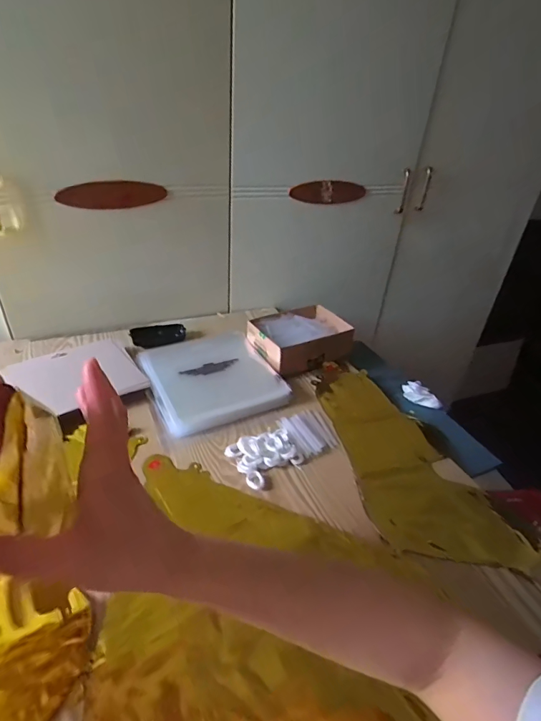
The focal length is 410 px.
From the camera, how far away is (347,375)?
82.0 cm

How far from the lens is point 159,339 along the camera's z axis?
86.3 cm

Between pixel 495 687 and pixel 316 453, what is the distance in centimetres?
37.9

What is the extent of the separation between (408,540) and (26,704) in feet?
1.497

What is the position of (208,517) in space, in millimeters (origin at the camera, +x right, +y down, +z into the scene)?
(-82, 208, 537)

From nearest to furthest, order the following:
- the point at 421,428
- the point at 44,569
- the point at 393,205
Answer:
the point at 44,569, the point at 421,428, the point at 393,205

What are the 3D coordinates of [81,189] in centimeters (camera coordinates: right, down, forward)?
(-34.0, -30.8, 72.8)

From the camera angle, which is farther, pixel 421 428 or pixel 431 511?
pixel 421 428

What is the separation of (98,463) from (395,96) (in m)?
1.088

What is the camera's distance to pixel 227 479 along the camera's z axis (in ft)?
1.896

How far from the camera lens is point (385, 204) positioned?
3.489 ft

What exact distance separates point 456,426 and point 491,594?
0.329m

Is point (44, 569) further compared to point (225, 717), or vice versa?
point (225, 717)

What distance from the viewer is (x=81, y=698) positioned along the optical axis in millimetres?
363

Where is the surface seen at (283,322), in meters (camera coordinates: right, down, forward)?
(0.027, -0.079, 0.835)

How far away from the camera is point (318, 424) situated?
26.96 inches

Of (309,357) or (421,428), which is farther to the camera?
(309,357)

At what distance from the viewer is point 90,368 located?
0.249 metres

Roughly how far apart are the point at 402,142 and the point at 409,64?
16.1 cm

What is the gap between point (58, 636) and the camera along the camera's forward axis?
1.316 ft

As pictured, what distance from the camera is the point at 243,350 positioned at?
817mm

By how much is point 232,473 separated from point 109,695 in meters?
0.277

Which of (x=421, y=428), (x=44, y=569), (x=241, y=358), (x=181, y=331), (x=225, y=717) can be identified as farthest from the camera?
(x=181, y=331)
